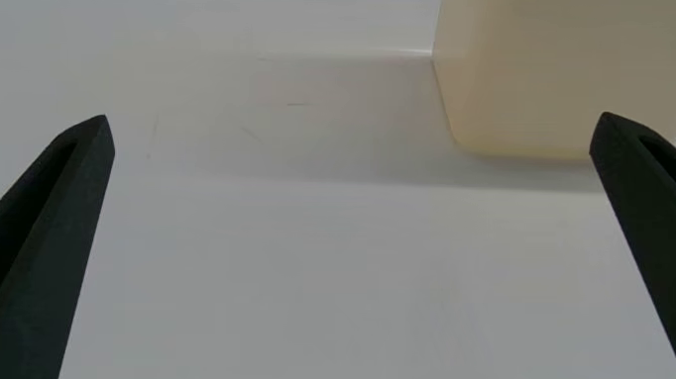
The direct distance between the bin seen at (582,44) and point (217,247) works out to 17.4 centimetres.
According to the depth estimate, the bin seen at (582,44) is 27.0 centimetres from the camera.
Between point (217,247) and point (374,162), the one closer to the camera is point (217,247).
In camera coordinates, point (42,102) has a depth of 31.9 centimetres.
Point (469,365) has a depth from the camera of 23.0 centimetres.
